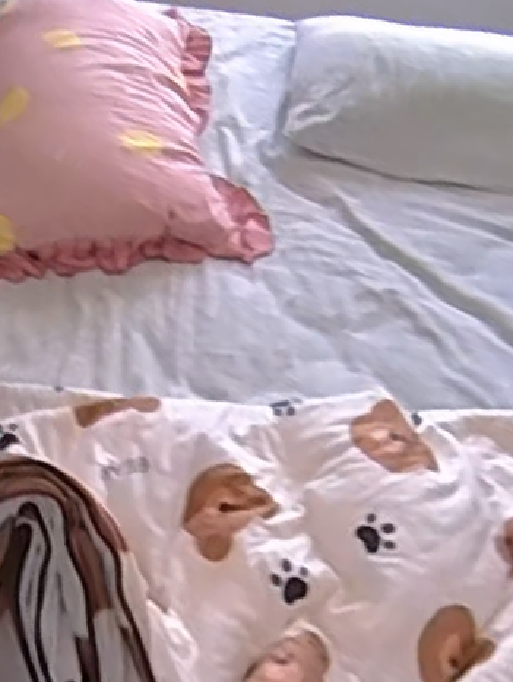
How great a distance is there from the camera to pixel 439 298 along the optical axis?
4.824ft

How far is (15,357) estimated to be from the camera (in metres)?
1.234

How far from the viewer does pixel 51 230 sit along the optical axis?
4.583 ft

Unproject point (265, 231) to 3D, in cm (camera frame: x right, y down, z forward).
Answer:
(1.3, -17.2, 150.2)

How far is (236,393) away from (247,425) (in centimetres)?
10.3

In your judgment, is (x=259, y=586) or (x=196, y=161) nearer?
(x=259, y=586)

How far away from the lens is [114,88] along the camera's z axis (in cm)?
149.4

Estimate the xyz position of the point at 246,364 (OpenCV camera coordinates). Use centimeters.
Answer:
(-1.5, 2.9, 129.6)

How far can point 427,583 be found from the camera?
1.029m

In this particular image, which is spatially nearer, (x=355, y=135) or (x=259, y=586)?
(x=259, y=586)

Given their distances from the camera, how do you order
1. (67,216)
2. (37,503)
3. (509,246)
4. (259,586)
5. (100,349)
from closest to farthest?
(37,503)
(259,586)
(100,349)
(67,216)
(509,246)

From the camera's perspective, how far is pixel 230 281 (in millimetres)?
1417

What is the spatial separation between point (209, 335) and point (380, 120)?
0.606 meters

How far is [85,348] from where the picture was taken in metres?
1.270

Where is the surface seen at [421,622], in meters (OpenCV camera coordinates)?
(0.157, 0.270, 1.010)

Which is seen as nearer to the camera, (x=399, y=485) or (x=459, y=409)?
(x=399, y=485)

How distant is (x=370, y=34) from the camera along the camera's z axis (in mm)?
1786

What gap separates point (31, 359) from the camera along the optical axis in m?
1.235

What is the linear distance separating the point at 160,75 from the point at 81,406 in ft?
2.325

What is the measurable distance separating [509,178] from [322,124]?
381mm

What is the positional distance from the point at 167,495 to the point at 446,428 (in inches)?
14.66

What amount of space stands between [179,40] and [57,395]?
0.929 meters

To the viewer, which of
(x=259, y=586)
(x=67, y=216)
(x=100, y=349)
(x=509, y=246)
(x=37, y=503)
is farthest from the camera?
(x=509, y=246)
